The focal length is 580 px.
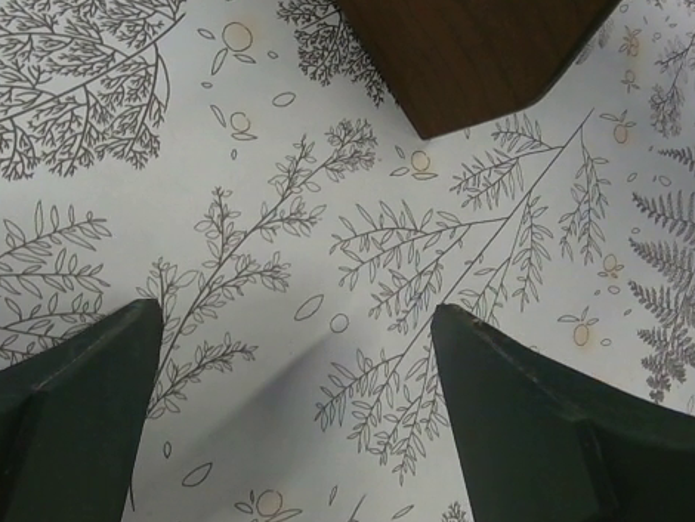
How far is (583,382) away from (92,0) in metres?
0.147

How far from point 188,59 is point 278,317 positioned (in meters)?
0.078

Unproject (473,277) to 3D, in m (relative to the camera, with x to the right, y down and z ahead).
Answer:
(0.044, 0.006, 0.207)

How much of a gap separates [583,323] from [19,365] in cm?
20.3

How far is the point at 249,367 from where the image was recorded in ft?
0.537

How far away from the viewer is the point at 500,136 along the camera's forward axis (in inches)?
8.55

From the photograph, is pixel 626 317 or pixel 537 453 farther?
pixel 626 317

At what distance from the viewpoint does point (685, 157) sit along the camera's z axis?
27.4cm

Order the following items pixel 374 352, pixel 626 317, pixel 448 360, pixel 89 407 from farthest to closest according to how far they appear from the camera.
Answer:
pixel 626 317 > pixel 374 352 > pixel 448 360 > pixel 89 407

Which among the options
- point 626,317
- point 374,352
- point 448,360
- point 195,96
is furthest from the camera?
point 626,317

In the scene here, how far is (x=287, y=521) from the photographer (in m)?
0.167

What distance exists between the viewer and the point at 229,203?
0.163 meters

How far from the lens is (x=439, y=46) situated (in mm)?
169

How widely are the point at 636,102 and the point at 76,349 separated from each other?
0.249 metres

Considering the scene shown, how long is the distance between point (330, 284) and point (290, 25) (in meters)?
0.081

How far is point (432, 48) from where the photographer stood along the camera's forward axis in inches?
6.74

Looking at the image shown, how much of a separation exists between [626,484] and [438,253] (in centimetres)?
13.7

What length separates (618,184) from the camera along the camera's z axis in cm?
25.0

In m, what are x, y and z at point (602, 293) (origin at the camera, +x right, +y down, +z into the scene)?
(0.101, 0.013, 0.240)

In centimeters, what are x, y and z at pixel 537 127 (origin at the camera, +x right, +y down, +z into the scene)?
(7.3, -5.1, 22.8)

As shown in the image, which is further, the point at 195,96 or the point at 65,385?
the point at 195,96

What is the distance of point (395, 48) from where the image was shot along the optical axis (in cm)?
18.1
